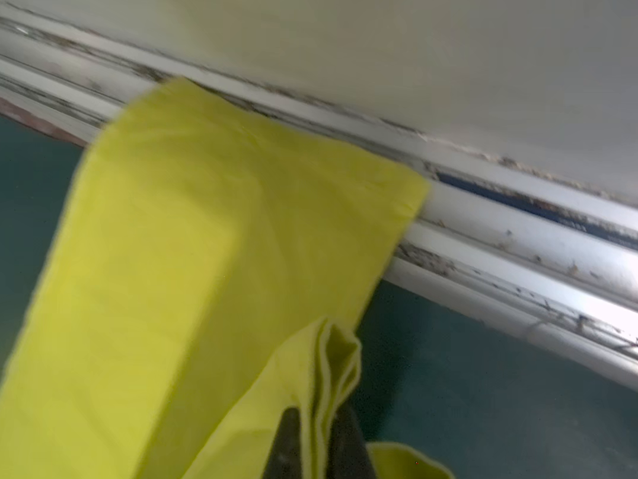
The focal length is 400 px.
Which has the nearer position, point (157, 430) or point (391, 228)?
point (391, 228)

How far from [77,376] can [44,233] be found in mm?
86

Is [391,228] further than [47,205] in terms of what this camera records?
No

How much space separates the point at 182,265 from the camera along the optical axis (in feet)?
0.656

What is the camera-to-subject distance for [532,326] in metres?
0.166

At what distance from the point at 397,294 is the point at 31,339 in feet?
0.744

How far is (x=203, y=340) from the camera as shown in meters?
0.197

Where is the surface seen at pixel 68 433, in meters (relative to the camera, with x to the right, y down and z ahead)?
(-0.145, 0.103, 0.233)

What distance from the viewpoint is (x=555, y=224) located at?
17.8 cm

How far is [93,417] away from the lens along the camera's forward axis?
22.4 centimetres

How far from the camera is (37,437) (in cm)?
24.4

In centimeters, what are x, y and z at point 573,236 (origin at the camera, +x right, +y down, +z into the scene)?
(10.9, -0.2, 17.6)

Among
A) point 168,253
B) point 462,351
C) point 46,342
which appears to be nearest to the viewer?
point 462,351

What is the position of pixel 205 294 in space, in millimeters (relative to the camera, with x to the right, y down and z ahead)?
(-55, 24, 194)

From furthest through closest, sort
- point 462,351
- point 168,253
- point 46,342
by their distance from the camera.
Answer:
1. point 46,342
2. point 168,253
3. point 462,351

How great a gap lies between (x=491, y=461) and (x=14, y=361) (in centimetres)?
27.6

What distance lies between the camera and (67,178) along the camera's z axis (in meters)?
0.239

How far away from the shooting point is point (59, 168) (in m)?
0.241

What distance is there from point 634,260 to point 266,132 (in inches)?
6.70

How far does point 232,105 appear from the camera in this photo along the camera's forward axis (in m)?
0.216

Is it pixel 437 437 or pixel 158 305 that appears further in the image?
pixel 158 305

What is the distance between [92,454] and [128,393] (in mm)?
43
